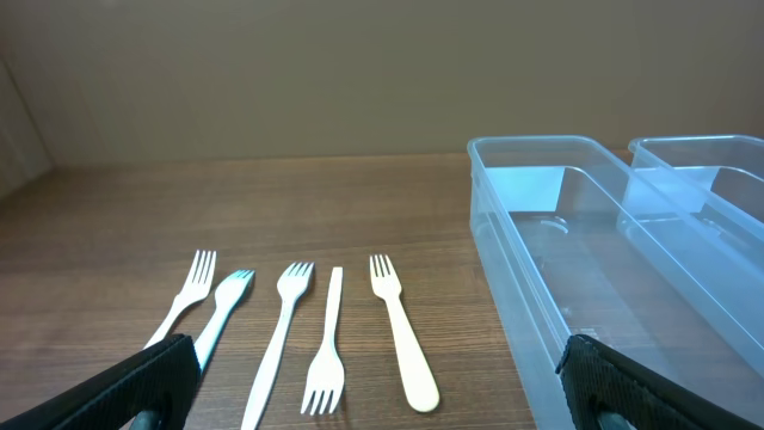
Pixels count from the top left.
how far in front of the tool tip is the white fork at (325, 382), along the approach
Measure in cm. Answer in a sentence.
Looking down the gripper's axis, the fingertips are behind the white fork at (325, 382) by 12.5 centimeters.
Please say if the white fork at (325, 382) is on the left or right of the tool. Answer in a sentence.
Relative to the end effector, the white fork at (325, 382) falls on the left.
